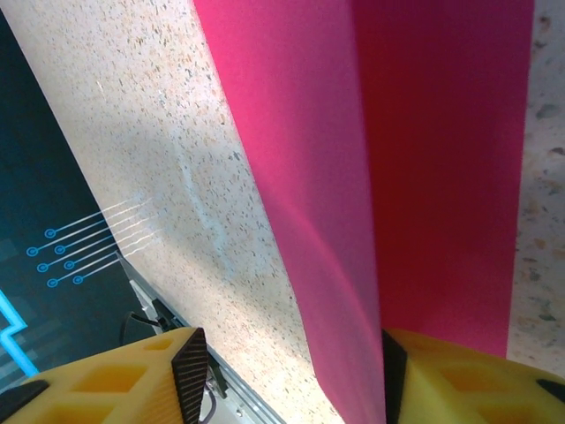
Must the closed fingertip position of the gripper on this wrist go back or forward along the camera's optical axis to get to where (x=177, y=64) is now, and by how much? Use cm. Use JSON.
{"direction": "forward", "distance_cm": 7.5}

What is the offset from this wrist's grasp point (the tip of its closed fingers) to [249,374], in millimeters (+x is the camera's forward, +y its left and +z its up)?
(235, 34, -117)

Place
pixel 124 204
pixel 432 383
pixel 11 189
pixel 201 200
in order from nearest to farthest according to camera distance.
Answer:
pixel 432 383, pixel 201 200, pixel 124 204, pixel 11 189

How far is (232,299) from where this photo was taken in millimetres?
267

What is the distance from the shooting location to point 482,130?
68mm

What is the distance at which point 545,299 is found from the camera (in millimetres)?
82

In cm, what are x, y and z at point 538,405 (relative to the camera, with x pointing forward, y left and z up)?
(5.5, -4.1, -3.0)

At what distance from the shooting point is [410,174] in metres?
0.077

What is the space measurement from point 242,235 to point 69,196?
1.933 feet

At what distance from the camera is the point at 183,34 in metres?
0.152

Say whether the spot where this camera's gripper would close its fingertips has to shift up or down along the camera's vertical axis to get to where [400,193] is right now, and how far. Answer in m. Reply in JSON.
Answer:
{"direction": "up", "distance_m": 0.040}

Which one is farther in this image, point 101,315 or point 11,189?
point 101,315

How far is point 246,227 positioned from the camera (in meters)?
0.190

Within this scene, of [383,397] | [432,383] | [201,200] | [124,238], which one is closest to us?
[432,383]

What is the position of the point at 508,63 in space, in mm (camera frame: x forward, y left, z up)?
(64, -42, 28)

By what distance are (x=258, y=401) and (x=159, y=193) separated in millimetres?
231

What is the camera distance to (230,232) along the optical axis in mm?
209

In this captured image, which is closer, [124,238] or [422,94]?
[422,94]

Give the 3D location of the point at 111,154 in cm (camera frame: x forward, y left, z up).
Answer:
(36.0, 18.1, 6.4)

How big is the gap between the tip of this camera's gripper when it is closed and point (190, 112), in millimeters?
134

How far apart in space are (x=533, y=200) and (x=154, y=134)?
222 mm

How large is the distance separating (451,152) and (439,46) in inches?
0.82

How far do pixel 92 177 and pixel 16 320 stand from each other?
0.345m

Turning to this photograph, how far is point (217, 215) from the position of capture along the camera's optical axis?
0.699ft

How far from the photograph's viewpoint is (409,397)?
6.7cm

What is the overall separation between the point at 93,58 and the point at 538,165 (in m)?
0.302

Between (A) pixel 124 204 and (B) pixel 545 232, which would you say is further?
(A) pixel 124 204
